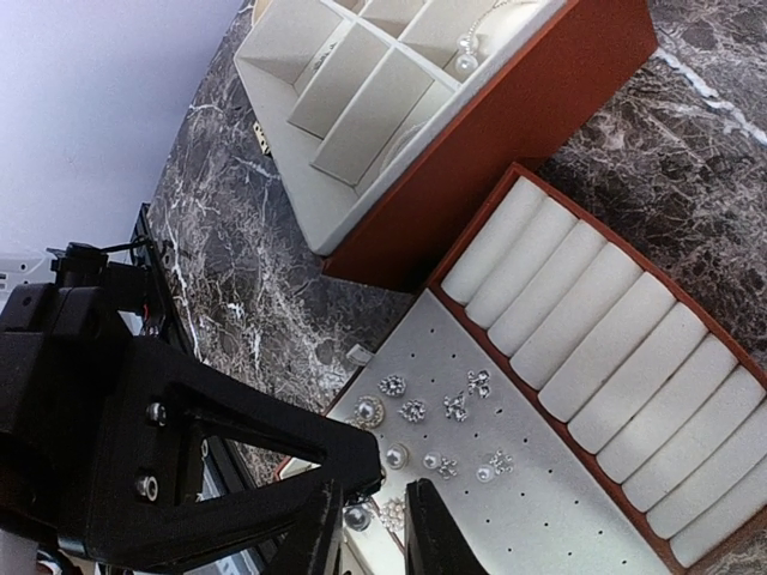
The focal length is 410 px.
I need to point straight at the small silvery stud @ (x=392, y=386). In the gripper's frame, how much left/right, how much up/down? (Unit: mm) right: 8 / down: 25
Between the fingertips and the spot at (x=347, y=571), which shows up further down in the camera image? the spot at (x=347, y=571)
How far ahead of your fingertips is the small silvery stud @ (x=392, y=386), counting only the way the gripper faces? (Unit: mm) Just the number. 75
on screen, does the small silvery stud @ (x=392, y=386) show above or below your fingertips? above
